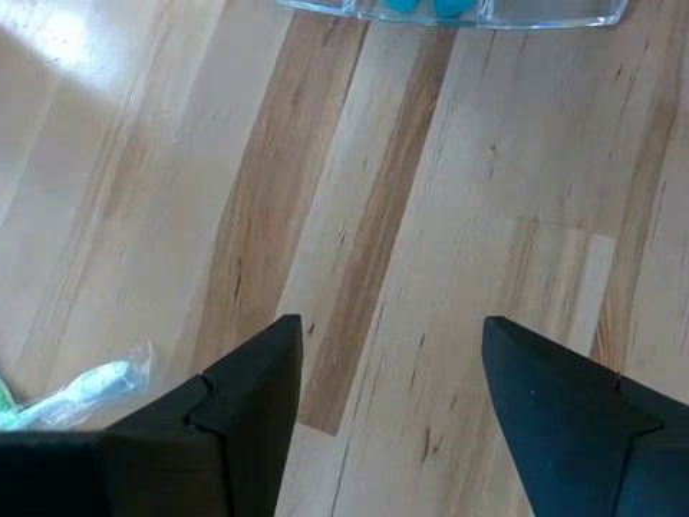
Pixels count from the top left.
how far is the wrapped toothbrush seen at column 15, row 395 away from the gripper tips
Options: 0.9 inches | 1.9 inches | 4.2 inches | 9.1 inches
9.1 inches
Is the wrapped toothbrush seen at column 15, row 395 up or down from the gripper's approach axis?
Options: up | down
down
